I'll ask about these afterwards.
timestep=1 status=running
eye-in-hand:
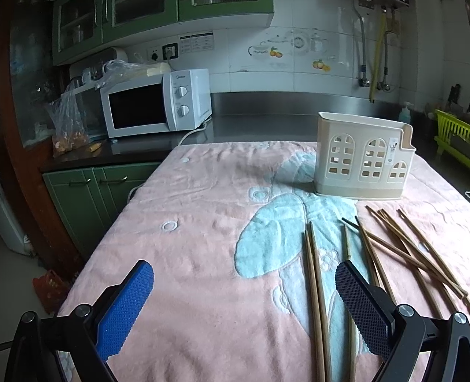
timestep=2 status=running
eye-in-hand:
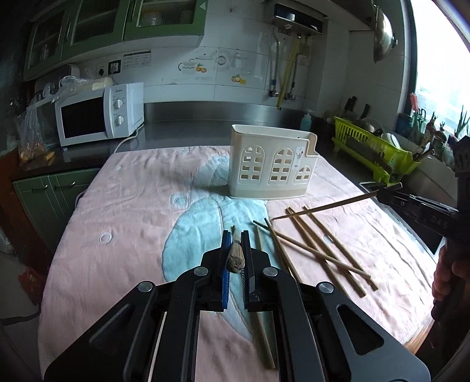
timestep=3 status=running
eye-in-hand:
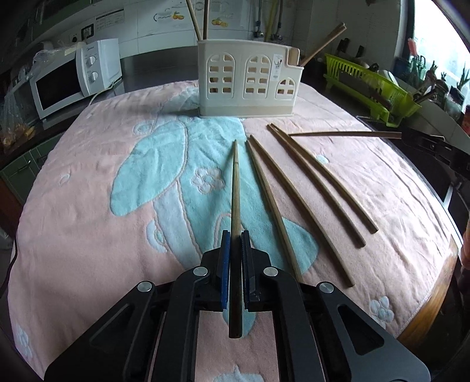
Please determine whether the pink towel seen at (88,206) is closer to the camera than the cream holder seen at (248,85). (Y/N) Y
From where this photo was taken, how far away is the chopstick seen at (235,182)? ~7.2 inches
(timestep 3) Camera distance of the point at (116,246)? ~5.5 inches
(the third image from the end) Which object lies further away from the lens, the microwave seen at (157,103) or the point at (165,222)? The microwave seen at (157,103)
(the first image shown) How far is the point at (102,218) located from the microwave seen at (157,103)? ~22.3 inches
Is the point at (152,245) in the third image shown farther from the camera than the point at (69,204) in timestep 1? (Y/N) N
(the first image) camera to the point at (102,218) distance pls ~35.7 inches
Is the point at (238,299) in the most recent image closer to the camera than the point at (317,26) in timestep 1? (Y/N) Y
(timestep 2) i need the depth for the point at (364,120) ~31.0 inches
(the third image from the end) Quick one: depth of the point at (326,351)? ~6.3 inches
